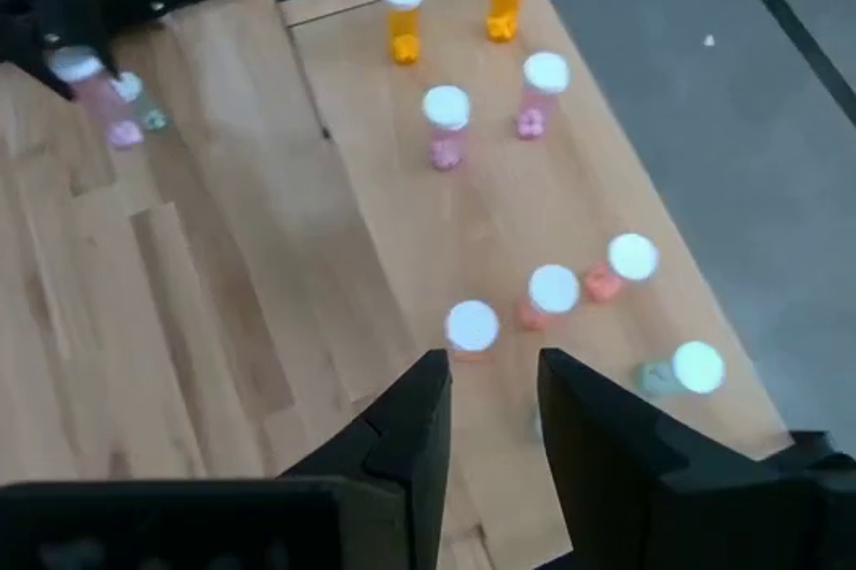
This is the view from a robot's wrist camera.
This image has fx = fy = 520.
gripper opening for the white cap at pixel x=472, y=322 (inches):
1.0
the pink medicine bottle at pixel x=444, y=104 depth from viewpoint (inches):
12.0
